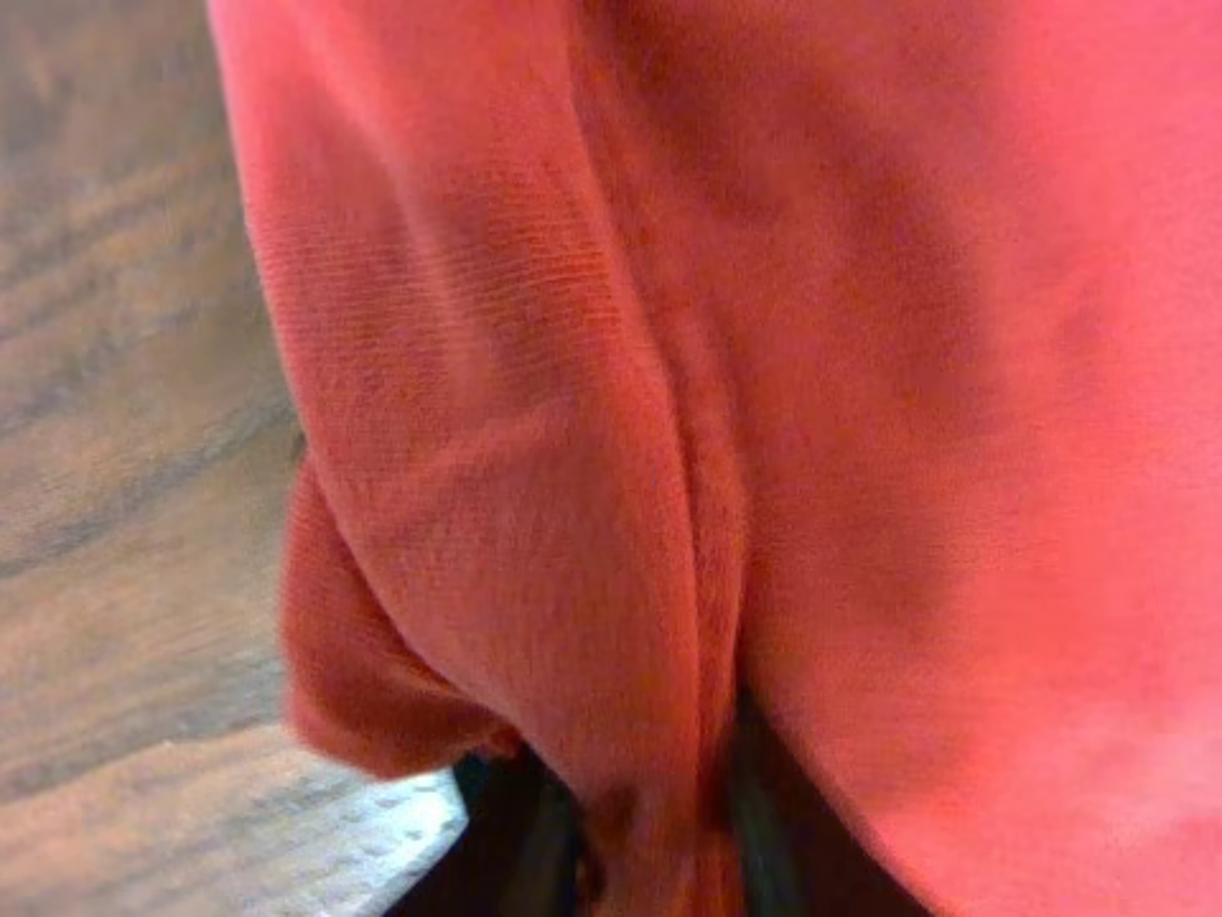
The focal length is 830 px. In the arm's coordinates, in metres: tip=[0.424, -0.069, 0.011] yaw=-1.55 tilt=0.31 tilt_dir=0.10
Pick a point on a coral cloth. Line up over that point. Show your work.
Coral cloth: at (874, 332)
Going straight down, the gripper lands at: (642, 758)
Error right in the image ≈ 0.028 m
Error up in the image ≈ 0.049 m
Image right, in the arm's axes = (cos(yaw), sin(yaw)) = (cos(-1.55), sin(-1.55)) = (0.021, -1.000)
Image up, in the arm's axes = (-sin(yaw), cos(yaw)) = (1.000, 0.021)
Move = error right × image right + error up × image up = 0.028 × (0.021, -1.000) + 0.049 × (1.000, 0.021) = (0.050, -0.027) m
Target = tip + move = (0.424, -0.069) + (0.050, -0.027) = (0.474, -0.096) m
Distance to move = √(0.050² + (-0.027)²) = 0.057 m
Lined up before moving (within 0.02 m)? 0.057 ≥ 0.02, so no
